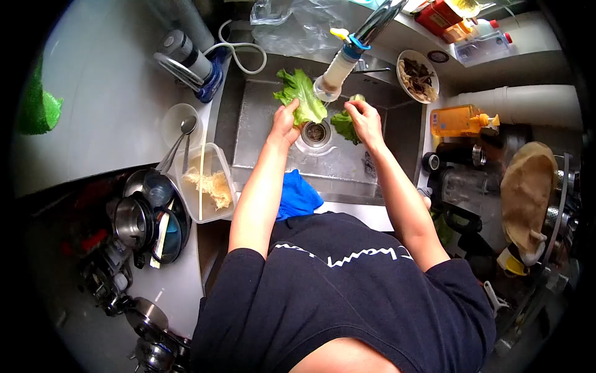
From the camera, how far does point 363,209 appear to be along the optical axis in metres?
0.524

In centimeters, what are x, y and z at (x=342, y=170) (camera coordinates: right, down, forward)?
(14.4, -3.1, 71.8)

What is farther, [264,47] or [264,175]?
[264,47]

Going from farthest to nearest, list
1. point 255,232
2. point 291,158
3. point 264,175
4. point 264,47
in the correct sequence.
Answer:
point 291,158 > point 264,47 > point 264,175 > point 255,232

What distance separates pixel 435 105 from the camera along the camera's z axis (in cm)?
53.5

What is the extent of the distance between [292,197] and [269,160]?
0.132 meters

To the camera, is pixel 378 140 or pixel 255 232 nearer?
pixel 255 232

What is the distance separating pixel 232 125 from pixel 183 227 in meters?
0.372

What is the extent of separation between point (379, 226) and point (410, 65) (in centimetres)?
50.2

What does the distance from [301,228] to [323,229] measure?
2.04 inches

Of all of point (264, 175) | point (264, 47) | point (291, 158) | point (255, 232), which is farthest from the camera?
point (291, 158)

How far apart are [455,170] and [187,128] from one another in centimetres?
84.3

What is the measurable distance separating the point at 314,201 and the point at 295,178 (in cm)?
7.9

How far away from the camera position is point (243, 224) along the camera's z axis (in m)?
0.298

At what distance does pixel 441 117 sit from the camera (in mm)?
471

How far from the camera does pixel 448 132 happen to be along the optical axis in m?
0.491

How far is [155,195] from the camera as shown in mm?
376

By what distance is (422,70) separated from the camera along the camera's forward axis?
0.467 m

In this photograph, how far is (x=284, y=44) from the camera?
39.5 cm

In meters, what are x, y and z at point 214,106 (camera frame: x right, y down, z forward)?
(-0.227, -0.183, 0.423)

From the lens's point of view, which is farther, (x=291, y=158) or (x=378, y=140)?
(x=291, y=158)

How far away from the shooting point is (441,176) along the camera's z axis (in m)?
0.504

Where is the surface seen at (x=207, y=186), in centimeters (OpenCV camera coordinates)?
(-21.3, 1.8, 38.4)
